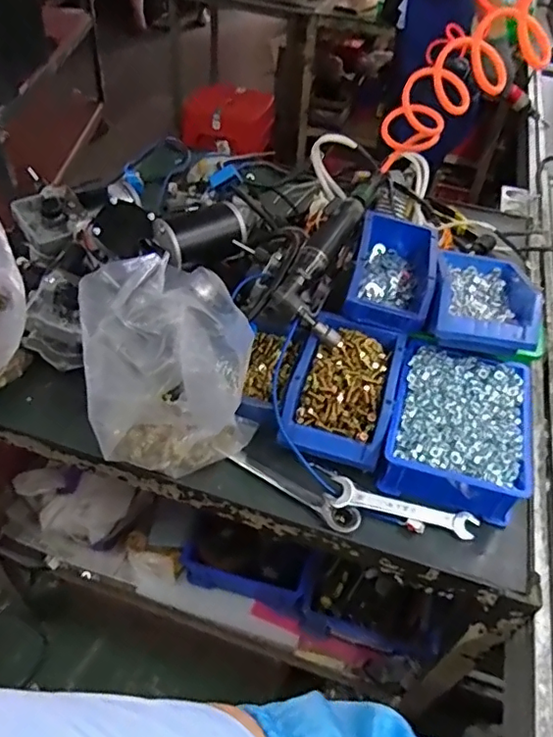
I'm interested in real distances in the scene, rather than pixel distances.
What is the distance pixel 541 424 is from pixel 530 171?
2.509ft

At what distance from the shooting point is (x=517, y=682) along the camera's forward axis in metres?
0.523

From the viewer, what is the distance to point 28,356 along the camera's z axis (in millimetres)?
688

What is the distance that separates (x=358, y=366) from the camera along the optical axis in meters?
0.641

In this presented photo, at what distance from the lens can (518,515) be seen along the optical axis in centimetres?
59.0

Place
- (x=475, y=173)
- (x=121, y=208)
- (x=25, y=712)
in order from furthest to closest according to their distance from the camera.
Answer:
(x=475, y=173), (x=121, y=208), (x=25, y=712)

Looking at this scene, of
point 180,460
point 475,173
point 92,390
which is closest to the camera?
point 92,390

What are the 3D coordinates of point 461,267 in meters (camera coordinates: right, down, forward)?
(0.254, -0.139, 0.750)

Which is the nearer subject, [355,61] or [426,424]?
[426,424]

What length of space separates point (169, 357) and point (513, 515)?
41.1cm

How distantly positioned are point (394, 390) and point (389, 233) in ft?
0.868

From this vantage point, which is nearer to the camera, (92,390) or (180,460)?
(92,390)

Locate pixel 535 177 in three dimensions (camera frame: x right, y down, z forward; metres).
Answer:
(0.573, -0.421, 1.207)

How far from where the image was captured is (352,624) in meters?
0.858

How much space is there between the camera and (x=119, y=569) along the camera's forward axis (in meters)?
0.947

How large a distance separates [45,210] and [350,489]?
572 millimetres

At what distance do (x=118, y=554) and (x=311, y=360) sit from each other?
54.8 cm

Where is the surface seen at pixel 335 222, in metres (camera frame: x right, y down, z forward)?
(0.077, -0.189, 0.708)

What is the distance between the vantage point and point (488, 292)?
2.342 feet

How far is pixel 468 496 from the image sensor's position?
0.591 meters

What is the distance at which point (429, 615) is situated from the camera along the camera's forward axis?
2.763 ft

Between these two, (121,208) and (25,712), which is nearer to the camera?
(25,712)

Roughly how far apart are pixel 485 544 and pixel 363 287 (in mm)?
336
